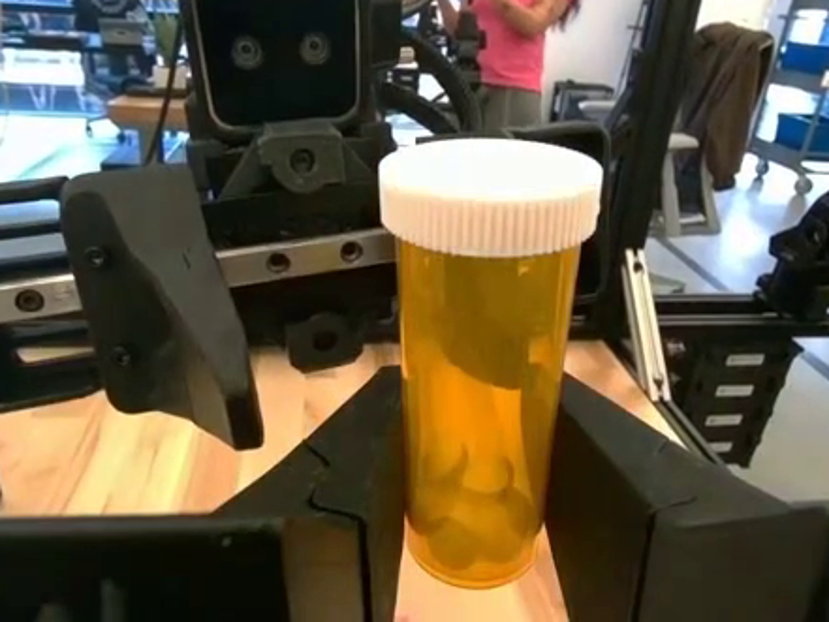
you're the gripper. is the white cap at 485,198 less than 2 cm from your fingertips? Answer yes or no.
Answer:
no
